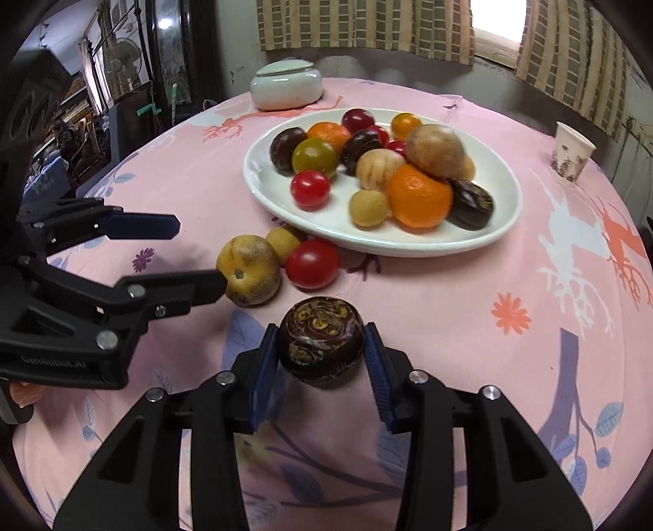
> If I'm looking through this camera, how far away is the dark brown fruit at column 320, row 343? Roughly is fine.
102 millimetres
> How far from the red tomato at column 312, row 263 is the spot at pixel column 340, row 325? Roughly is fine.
44 millimetres
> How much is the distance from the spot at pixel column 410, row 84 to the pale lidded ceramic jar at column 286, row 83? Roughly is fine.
721 millimetres
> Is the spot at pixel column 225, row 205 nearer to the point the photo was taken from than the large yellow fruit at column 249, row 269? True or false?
false
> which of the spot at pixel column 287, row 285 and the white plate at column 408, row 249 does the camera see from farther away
the spot at pixel column 287, row 285
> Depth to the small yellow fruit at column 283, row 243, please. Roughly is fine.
155 millimetres
